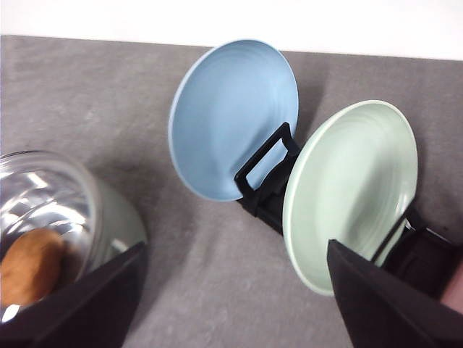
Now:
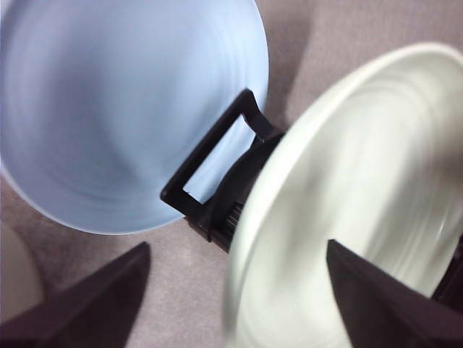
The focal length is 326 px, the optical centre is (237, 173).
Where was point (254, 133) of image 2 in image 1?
[286, 150]
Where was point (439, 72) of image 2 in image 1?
[386, 114]
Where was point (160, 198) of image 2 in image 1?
[234, 179]
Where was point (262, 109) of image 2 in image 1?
[293, 136]
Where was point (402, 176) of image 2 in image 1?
[372, 170]
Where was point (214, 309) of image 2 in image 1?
[257, 257]
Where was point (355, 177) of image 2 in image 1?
[346, 164]
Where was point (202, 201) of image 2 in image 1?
[254, 189]
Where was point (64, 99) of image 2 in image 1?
[194, 119]
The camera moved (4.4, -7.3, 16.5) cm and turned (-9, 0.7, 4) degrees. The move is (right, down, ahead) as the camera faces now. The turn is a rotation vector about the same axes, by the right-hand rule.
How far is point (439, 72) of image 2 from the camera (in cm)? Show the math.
In image 1: (386, 114)
Lens distortion: small
Without the rotation = (386, 114) rotated by (9, -0.7, -4) degrees = (381, 49)
Parallax in x = 381 - 439 = -58 px
Pixels from centre = 381 - 237 = 144 px
Depth = (focal length * move right - pixels from centre * move ahead) / parallax = (326 * 4.4 - 144 * 16.5) / (-58) = (1434.4 - 2376) / (-58) = -941.6 / (-58) = 16.2 cm
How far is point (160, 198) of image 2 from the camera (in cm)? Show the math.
In image 1: (234, 179)
Lens distortion: small
Without the rotation = (234, 179) rotated by (9, -0.7, -4) degrees = (229, 128)
Parallax in y = 128 - 198 = -70 px
Pixels from centre = 128 - 173 = -45 px
Depth = (focal length * move down - pixels from centre * move ahead) / parallax = (326 * (-7.3) - (-45) * 16.5) / (-70) = (-2379.8 - (-742.5)) / (-70) = -1637.3 / (-70) = 23.4 cm
